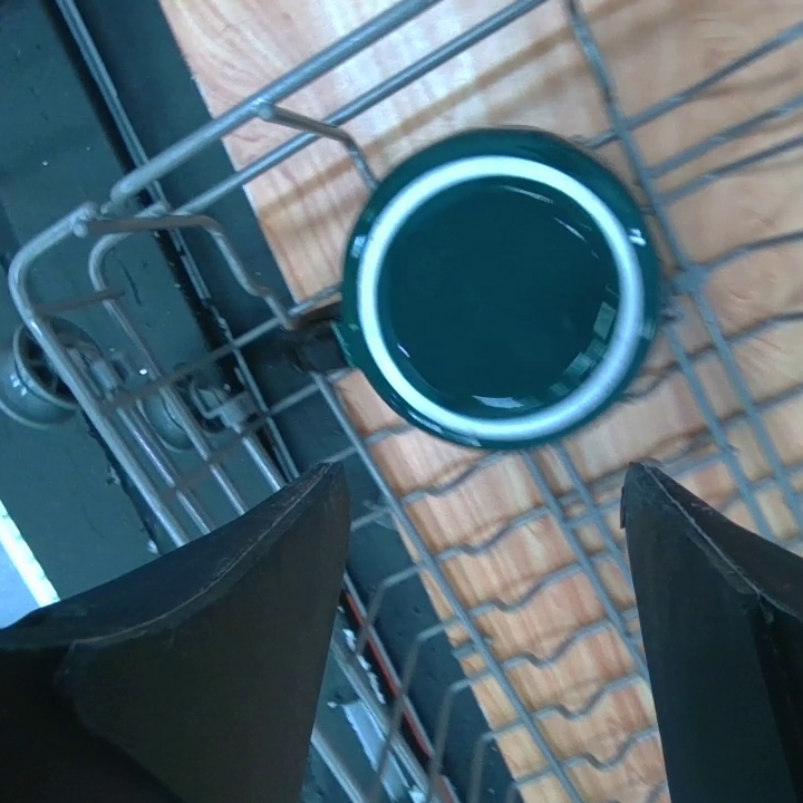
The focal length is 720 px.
Prompt: In the real world, how wide is the dark teal mug located at (494, 316)?
Response: 77 mm

